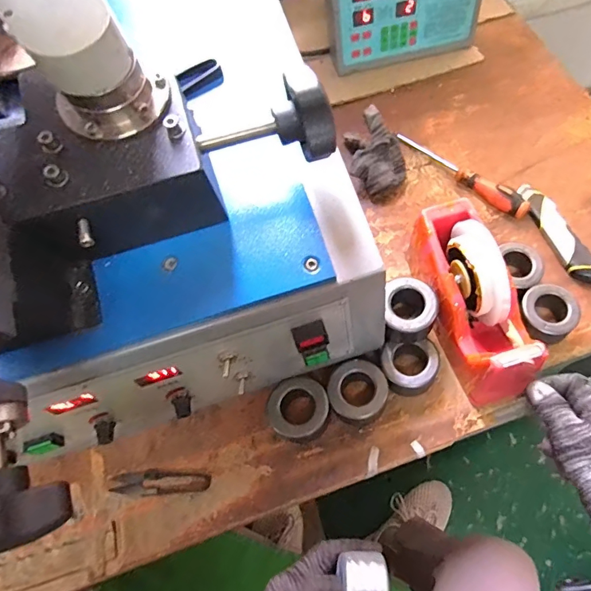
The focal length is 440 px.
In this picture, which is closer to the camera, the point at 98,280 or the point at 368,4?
the point at 98,280

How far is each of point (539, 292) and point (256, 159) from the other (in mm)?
344

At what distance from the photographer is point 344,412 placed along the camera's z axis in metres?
0.44

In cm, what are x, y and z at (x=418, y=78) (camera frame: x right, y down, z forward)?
(19.6, -34.0, 67.8)

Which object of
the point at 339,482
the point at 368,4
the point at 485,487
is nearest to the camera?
the point at 339,482

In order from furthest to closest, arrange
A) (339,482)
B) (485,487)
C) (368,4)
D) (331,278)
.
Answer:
(485,487) → (368,4) → (339,482) → (331,278)

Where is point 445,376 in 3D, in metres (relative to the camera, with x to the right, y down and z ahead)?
(0.167, 0.089, 0.469)

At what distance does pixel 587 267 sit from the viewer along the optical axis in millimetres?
484

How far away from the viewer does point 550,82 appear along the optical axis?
64.0cm

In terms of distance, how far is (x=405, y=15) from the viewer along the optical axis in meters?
0.63

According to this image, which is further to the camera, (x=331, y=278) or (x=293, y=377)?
(x=293, y=377)

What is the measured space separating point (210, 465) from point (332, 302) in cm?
23.1

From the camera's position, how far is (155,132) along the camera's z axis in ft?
1.00

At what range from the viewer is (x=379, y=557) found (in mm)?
365

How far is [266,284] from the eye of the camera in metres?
0.34

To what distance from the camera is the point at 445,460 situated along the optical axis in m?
0.99

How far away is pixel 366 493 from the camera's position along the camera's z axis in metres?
1.01

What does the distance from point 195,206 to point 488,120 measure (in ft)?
1.63

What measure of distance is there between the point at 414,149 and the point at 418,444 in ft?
1.33

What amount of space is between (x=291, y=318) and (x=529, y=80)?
1.909ft

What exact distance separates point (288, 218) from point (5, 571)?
42.4 cm

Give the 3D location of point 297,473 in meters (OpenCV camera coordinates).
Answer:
(0.005, 0.181, 0.450)

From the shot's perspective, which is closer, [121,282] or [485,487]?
[121,282]
